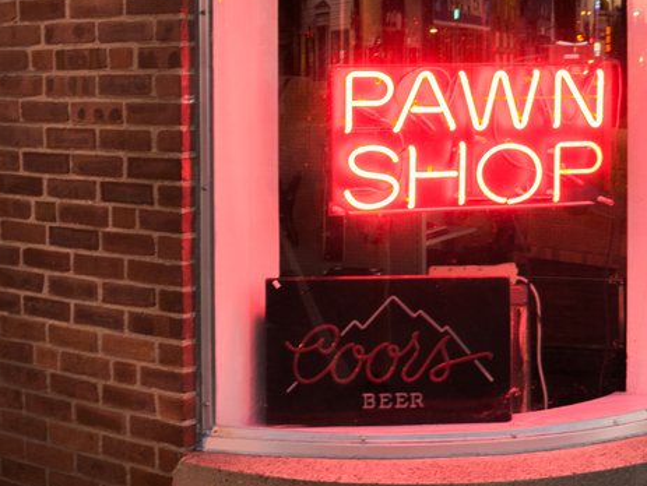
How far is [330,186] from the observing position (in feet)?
10.6

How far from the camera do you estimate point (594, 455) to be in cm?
310

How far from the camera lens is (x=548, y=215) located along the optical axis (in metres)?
3.36

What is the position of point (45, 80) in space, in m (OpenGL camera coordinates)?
(-0.87, 0.52, -3.30)

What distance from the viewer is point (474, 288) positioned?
3.32 meters

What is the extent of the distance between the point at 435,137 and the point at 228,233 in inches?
28.0

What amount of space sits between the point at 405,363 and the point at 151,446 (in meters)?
0.81

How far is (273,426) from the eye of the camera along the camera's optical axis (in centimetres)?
327

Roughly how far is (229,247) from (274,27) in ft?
2.31

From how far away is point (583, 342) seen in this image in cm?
352

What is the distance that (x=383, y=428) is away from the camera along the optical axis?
3.25m

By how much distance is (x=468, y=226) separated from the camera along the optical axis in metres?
3.30

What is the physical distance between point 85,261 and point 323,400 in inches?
33.7

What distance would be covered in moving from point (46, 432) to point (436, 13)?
1.84 meters

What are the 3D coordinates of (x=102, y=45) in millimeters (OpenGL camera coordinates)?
(-665, 602, -3134)

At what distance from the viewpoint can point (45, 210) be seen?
132 inches

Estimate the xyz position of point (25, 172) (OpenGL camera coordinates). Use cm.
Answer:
(-95, 23, -340)

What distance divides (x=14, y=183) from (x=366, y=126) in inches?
45.9
